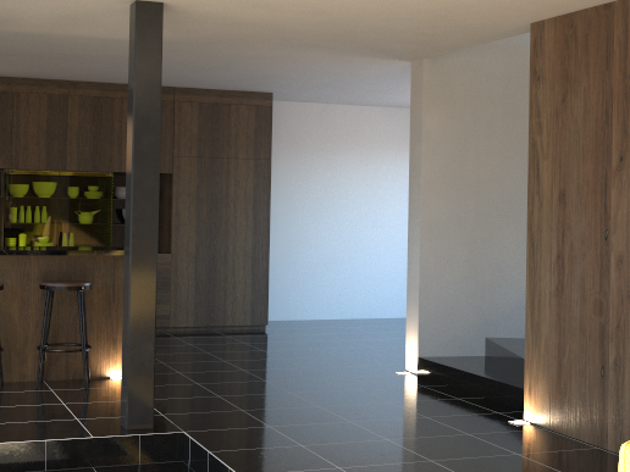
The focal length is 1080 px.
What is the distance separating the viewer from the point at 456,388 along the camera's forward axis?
8626 millimetres

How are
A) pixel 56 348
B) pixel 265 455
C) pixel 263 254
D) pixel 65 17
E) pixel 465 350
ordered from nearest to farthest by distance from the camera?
1. pixel 265 455
2. pixel 65 17
3. pixel 56 348
4. pixel 465 350
5. pixel 263 254

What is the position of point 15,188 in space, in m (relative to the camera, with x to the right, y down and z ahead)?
(-3.22, -0.51, 11.62)

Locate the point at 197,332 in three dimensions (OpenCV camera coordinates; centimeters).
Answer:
(-129, 106, 1195)

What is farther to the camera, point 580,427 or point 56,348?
point 56,348

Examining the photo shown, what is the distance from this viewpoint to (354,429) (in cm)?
696

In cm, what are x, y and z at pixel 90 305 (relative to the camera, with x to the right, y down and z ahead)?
(-179, 56, 869)

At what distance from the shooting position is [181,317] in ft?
39.2

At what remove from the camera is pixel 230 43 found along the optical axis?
27.9ft

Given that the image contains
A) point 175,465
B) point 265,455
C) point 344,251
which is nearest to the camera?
point 265,455

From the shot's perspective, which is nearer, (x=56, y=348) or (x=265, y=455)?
(x=265, y=455)

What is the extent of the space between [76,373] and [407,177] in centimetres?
635

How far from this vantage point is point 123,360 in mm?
6882

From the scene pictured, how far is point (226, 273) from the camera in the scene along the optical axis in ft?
39.8

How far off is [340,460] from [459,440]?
0.94 meters

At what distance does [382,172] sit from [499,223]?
14.8ft

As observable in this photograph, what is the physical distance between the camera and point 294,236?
43.8 ft

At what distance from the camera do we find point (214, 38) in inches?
325

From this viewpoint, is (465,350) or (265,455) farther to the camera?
(465,350)

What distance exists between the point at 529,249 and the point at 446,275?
2026mm

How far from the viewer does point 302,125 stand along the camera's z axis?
13334 millimetres

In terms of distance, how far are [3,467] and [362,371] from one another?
12.3ft

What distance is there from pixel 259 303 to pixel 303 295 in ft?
4.08
